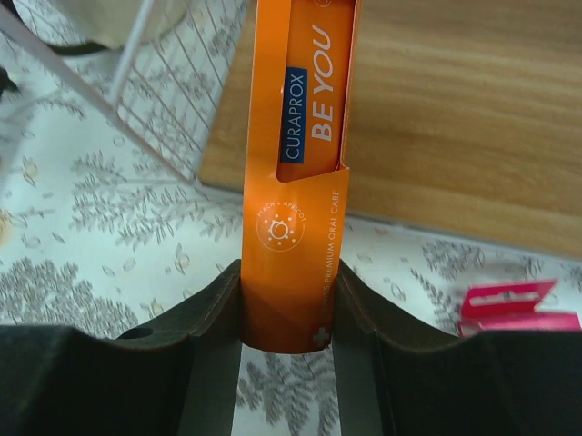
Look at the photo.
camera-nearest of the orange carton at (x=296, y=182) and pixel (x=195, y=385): Pixel (x=195, y=385)
